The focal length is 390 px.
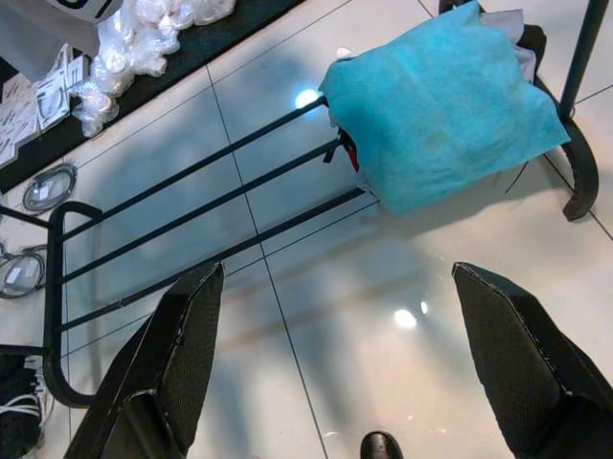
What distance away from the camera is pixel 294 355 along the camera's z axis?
0.706 metres

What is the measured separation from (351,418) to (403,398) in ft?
0.308

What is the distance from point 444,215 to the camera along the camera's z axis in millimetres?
695

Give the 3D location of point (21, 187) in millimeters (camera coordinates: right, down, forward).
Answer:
(-880, -103, 1161)

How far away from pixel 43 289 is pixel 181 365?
111.1cm

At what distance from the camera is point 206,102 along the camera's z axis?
1.010m

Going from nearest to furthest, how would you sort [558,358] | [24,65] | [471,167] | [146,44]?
1. [558,358]
2. [24,65]
3. [471,167]
4. [146,44]

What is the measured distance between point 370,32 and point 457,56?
384 millimetres

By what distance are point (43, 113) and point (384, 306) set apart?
4.077ft

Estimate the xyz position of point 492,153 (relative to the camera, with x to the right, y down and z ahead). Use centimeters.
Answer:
(26.7, -10.0, 56.6)

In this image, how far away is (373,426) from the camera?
618 millimetres

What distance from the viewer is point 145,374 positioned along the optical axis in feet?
0.226

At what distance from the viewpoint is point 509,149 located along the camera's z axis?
1.849 ft

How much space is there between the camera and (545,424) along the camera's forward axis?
72 mm

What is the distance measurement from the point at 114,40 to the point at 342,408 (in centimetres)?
116.1

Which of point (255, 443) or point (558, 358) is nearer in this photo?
point (558, 358)

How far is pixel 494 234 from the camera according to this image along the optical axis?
654mm

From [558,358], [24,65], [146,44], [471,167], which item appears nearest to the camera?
[558,358]

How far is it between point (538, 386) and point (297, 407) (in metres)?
0.667

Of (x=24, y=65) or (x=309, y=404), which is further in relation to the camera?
(x=309, y=404)

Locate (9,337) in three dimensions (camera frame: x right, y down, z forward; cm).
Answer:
(-74.4, 28.5, 94.0)

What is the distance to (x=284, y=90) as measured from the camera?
92.3 centimetres
